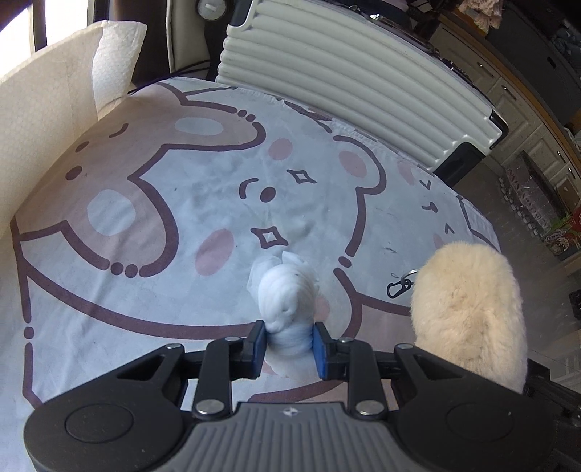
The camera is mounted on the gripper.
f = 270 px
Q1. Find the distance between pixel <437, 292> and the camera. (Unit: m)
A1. 0.143 m.

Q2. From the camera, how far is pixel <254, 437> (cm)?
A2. 5.1 cm.

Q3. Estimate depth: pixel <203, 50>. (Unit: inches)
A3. 13.8 in.

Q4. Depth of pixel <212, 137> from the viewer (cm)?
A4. 30.5 cm.

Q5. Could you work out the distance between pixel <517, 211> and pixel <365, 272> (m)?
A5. 1.338 m.

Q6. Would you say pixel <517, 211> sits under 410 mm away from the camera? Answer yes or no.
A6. No.

